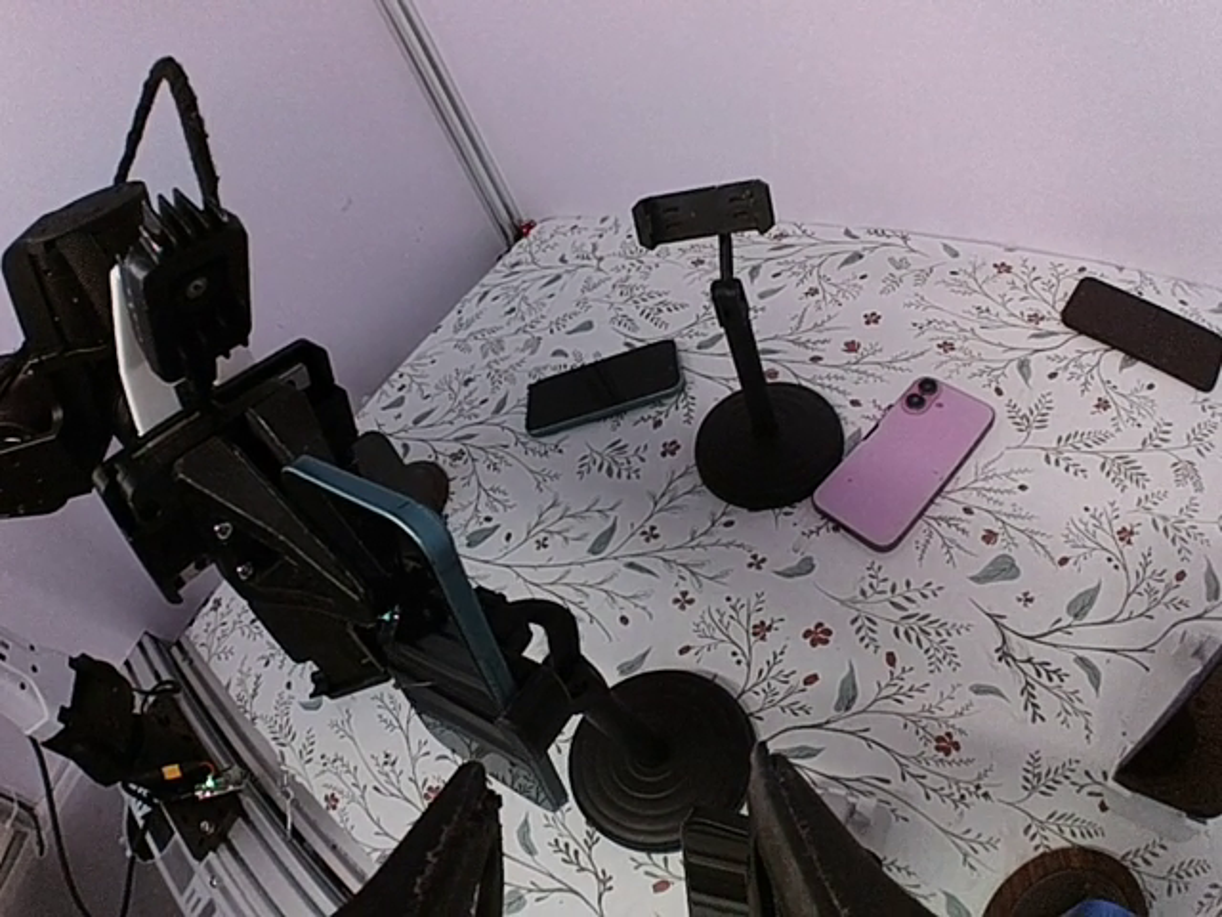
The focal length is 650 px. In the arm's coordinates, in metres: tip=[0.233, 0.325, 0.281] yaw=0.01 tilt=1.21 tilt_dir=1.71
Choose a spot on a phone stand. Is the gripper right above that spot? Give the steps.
Phone stand: at (770, 440)
Where the gripper would land: (799, 885)
Error right in the picture ≈ 0.029 m, ignoring height (the point only appears left of the landing spot because of the viewpoint)
Error up in the picture ≈ 0.295 m
Picture right, in the arm's axes = (cos(yaw), sin(yaw)) = (cos(0.01), sin(0.01)) = (1.000, 0.010)
Picture up, in the arm's axes = (-sin(yaw), cos(yaw)) = (-0.010, 1.000)
Move = error right * picture right + error up * picture up = 0.029 * (1.000, 0.010) + 0.295 * (-0.010, 1.000) = (0.026, 0.295) m
New position = tip + move = (0.233, 0.325) + (0.026, 0.295) = (0.259, 0.620) m
Length of the move = sqrt(0.026^2 + 0.295^2) = 0.296 m
Lined up (within 0.02 m)? 0.296 >= 0.02, so no
